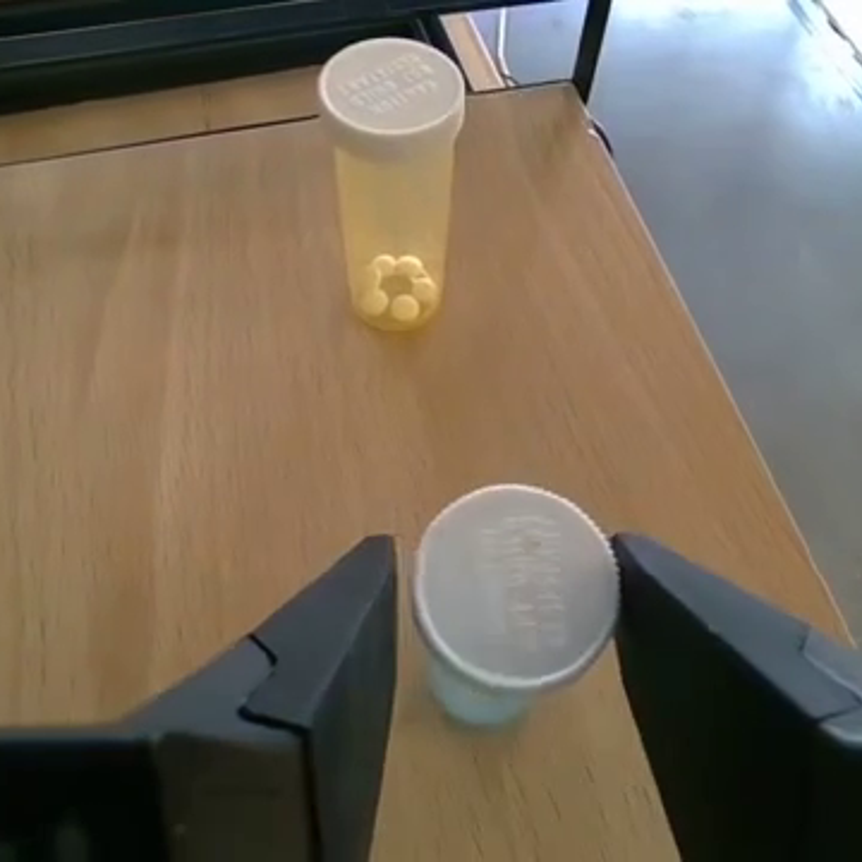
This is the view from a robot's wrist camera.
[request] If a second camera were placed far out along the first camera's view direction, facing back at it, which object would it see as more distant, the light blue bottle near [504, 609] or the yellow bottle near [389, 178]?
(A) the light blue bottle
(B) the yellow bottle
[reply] A
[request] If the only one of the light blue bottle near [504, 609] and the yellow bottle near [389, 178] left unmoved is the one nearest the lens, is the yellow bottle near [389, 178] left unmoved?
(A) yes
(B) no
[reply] B
